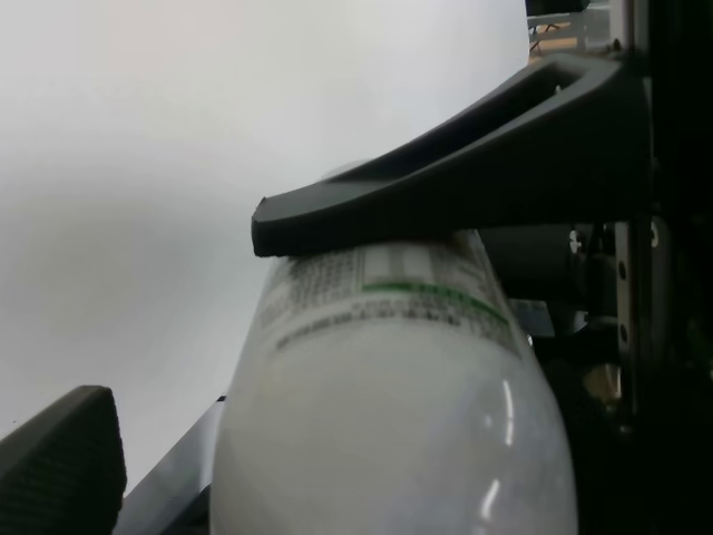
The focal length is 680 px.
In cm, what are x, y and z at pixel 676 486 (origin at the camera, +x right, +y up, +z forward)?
(5.0, -3.4, 10.7)

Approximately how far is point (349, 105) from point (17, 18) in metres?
0.245

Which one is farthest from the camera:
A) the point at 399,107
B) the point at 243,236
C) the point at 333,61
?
the point at 399,107

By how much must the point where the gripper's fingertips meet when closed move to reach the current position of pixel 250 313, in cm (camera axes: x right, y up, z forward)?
(-7.3, 0.0, 30.8)

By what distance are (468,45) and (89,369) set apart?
0.457 m

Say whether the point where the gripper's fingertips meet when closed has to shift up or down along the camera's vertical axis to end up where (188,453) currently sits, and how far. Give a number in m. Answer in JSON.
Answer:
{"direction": "down", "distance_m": 0.079}

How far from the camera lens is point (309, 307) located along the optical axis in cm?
10.6

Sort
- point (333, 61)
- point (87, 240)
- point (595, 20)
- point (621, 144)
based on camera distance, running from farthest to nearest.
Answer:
1. point (595, 20)
2. point (333, 61)
3. point (87, 240)
4. point (621, 144)

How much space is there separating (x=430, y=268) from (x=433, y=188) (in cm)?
1.5

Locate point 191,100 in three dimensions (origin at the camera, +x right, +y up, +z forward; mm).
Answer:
(-91, 91, 369)

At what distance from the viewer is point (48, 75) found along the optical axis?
0.302 m

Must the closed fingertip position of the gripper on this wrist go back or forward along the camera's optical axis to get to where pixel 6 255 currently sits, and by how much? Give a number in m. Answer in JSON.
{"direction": "forward", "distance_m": 0.176}

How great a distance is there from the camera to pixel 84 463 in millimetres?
104

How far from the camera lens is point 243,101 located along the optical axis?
1.319 feet

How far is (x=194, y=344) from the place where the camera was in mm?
393

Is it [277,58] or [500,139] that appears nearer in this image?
[500,139]

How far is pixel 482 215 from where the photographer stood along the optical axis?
0.117m

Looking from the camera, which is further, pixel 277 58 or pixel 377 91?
pixel 377 91

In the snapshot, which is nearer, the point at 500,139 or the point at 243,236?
the point at 500,139

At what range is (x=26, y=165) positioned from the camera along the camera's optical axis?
29.9 centimetres

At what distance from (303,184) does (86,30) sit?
0.176 meters

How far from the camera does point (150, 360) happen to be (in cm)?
36.8

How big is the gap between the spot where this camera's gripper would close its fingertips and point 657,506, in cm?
4.7

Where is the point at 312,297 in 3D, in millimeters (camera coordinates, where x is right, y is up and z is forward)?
(-8, -5, 109)

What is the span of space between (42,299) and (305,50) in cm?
23.1

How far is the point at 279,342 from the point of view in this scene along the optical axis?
0.103m

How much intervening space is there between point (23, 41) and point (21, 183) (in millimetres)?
60
